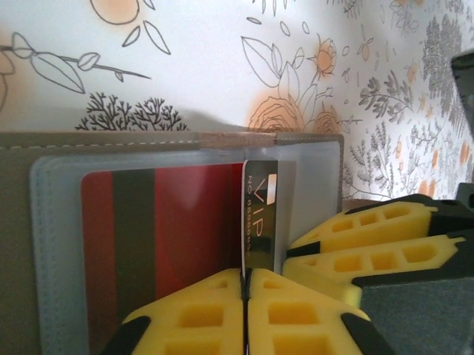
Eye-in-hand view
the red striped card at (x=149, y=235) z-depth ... 3.1 inches.
